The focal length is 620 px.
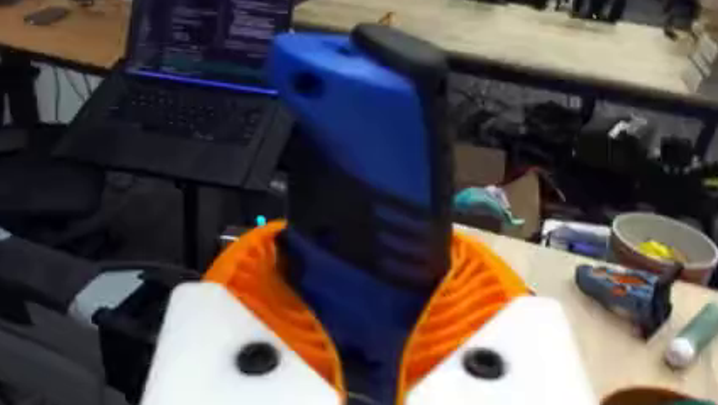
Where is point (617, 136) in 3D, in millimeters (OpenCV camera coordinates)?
(991, -255, 2377)

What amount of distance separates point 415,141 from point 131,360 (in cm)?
31.0

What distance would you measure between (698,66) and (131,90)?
1.846 meters

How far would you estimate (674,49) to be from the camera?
7.821 feet

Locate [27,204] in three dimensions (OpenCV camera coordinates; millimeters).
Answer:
(-827, 4, 1546)

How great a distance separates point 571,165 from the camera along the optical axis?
245.8cm

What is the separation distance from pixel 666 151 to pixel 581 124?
33.6cm

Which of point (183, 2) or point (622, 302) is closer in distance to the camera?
point (622, 302)

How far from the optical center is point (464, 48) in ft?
6.879

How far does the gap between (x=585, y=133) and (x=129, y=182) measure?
180.0cm

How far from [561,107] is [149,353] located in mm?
2563

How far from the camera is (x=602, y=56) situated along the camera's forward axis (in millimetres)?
2187

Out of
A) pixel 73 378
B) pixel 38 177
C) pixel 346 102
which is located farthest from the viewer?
pixel 38 177

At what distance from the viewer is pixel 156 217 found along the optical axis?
2.268 m

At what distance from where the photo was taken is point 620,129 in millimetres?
2392

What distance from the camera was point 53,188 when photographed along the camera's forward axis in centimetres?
162.0

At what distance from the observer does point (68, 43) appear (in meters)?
1.754

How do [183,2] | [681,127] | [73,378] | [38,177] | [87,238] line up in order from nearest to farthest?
[73,378], [183,2], [38,177], [87,238], [681,127]

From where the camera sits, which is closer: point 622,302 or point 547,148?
point 622,302

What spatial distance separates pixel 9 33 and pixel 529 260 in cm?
164.5

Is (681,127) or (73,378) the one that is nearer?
(73,378)

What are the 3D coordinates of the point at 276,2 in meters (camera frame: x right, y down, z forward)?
(-0.151, -0.369, 1.132)

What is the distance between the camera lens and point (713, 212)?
2.394 m
